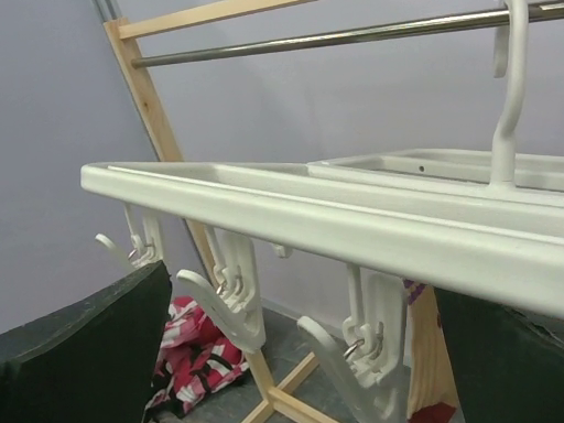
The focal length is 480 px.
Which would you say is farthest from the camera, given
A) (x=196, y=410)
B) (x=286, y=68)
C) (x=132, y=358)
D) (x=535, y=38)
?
(x=196, y=410)

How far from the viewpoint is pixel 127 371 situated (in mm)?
117

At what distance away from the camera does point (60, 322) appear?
9.7 cm

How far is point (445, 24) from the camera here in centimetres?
26.6

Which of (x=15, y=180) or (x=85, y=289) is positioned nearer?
(x=15, y=180)

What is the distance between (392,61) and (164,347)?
589 mm

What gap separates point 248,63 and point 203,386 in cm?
53.5

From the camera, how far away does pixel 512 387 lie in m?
0.093

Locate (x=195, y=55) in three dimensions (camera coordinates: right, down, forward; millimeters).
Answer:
(-78, -141, 438)

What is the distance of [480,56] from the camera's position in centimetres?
48.8

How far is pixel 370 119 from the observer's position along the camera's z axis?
62.0 centimetres

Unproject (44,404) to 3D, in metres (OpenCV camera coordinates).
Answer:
(-0.040, 0.033, 0.081)

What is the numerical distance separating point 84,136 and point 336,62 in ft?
1.758

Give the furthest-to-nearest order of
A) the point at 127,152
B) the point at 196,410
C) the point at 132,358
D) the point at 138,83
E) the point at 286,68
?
the point at 127,152
the point at 196,410
the point at 286,68
the point at 138,83
the point at 132,358

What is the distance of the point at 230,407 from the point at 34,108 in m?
0.616

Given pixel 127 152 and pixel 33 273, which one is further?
pixel 127 152

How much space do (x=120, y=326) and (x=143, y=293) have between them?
17 mm

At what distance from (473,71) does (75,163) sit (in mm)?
723

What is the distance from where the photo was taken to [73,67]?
34.93 inches

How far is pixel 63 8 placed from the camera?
2.823 feet

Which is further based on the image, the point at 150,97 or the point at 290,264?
the point at 290,264

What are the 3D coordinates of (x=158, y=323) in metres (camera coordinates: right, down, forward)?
(-0.036, 0.033, 0.141)

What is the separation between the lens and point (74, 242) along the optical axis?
3.056 feet
